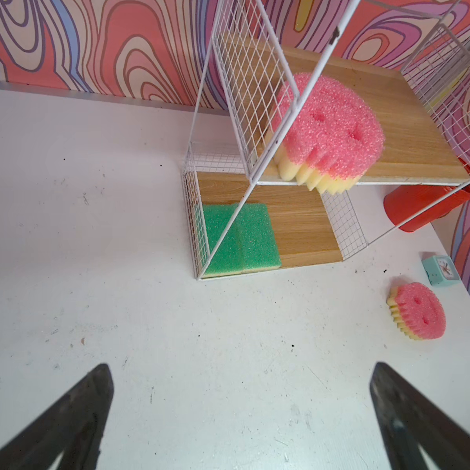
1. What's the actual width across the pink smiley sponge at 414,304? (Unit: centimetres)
Maybe 10 centimetres.
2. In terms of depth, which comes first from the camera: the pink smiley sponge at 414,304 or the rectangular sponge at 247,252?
Should be the rectangular sponge.
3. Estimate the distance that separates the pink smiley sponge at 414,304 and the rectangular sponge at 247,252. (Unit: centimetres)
Straight line: 34 centimetres.
